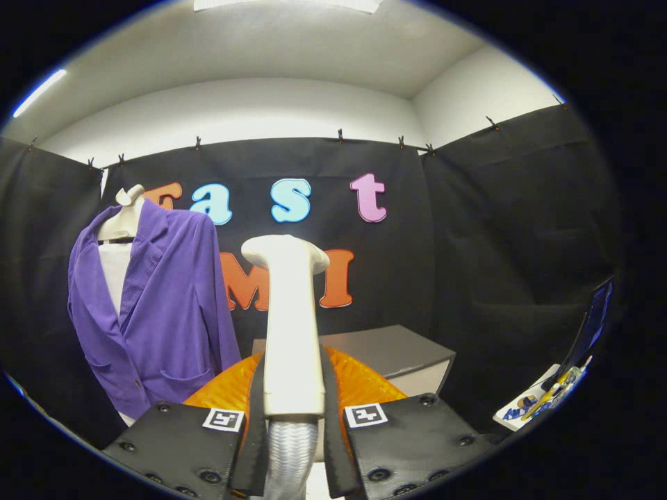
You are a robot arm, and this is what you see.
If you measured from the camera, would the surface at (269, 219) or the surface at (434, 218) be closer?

The surface at (269, 219).

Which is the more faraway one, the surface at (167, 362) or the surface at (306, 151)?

The surface at (306, 151).

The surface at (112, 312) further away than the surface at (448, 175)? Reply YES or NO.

NO.

